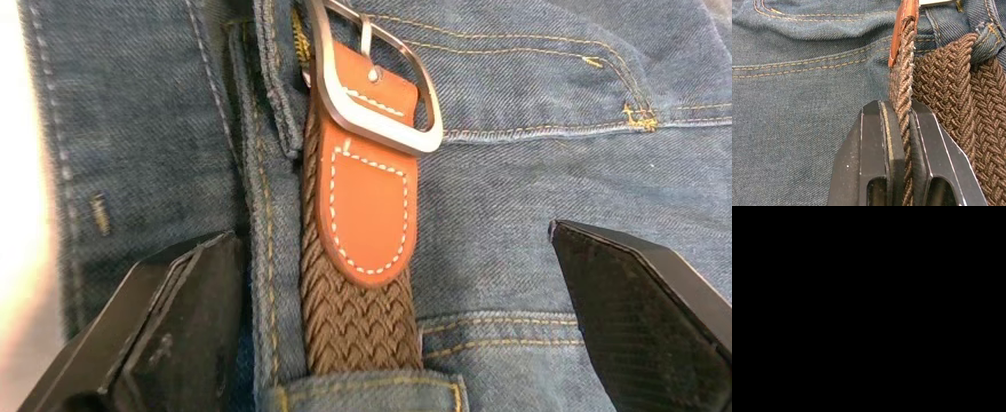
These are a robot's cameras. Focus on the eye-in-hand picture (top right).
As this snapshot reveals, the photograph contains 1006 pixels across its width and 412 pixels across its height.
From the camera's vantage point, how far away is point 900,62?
7.7cm

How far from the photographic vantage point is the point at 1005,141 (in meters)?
0.081

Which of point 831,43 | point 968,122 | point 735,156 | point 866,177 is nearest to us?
point 866,177

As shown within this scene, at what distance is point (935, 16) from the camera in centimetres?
11.8

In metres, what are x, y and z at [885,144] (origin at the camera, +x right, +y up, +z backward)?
(0.005, -0.012, -0.063)

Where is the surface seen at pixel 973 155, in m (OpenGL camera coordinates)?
(0.038, -0.019, -0.081)

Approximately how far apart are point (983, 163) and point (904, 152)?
1.36 inches

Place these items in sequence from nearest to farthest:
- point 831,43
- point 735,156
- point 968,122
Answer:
point 968,122 < point 735,156 < point 831,43

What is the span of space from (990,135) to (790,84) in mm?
102

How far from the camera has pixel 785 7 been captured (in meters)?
0.158

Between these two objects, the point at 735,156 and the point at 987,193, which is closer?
the point at 987,193

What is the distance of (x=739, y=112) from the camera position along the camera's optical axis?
0.398ft

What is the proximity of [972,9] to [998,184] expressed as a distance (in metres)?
0.084

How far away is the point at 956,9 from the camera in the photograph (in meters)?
0.118

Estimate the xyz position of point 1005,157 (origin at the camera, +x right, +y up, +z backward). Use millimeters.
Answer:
(48, -19, -78)

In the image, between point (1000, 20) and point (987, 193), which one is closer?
point (987, 193)

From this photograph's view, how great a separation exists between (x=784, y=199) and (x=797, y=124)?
35mm

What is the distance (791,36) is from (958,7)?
9.7 centimetres

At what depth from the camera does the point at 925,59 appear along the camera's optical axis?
101 millimetres

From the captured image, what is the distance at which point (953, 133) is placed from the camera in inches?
3.41

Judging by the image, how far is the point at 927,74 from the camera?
0.319ft

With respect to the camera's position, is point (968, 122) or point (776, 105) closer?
point (968, 122)
